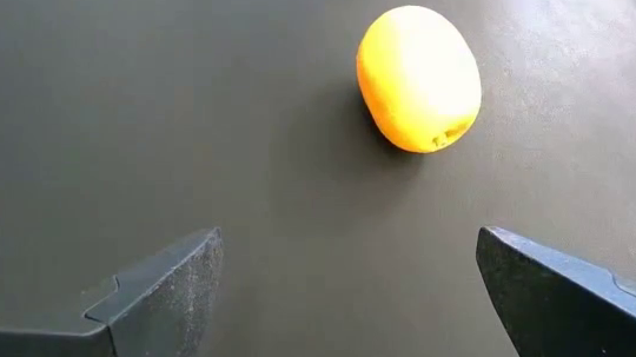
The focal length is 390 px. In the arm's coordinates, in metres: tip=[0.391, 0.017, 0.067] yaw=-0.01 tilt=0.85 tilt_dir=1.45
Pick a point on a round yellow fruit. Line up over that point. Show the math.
Round yellow fruit: pixel (417, 73)
Going straight down, the gripper lands at: (326, 303)
Error right in the image ≈ 0.035 m
Error up in the image ≈ 0.095 m
Image right, in the arm's axes = (cos(yaw), sin(yaw)) = (cos(-0.01), sin(-0.01)) = (1.000, -0.010)
Image up, in the arm's axes = (-sin(yaw), cos(yaw)) = (0.010, 1.000)
Move = error right × image right + error up × image up = 0.035 × (1.000, -0.010) + 0.095 × (0.010, 1.000) = (0.036, 0.095) m
Goal = tip + move = (0.391, 0.017) + (0.036, 0.095) = (0.427, 0.112) m
Length of the move = √(0.036² + 0.095²) = 0.102 m
Lined up to begin with (within 0.02 m)? 0.102 ≥ 0.02, so no
